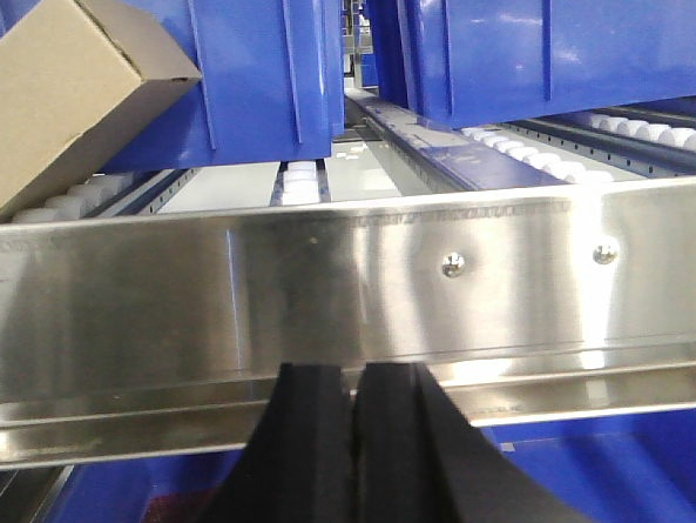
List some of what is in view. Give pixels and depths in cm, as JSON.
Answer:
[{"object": "cardboard box", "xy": [60, 93], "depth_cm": 26.9}]

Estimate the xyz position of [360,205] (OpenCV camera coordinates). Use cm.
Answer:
(0.5, -2.0, 20.8)

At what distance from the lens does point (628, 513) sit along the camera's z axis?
2.734 ft

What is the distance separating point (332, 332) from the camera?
0.220 m

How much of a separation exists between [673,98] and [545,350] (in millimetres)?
559

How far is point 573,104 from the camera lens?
605mm

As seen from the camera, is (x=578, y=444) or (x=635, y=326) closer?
(x=635, y=326)

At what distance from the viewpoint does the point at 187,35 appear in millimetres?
394

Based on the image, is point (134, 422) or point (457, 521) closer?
point (457, 521)

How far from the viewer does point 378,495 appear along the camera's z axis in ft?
0.259

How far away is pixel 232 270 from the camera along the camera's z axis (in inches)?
8.32

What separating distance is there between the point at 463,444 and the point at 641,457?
0.946 m

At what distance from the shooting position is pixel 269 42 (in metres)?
0.398

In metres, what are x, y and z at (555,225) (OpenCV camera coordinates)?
(0.076, -0.013, 0.213)

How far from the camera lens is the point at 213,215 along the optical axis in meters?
0.205

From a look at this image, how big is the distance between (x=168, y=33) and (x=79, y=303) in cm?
23.8

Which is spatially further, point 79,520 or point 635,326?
point 79,520

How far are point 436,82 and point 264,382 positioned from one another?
445 millimetres
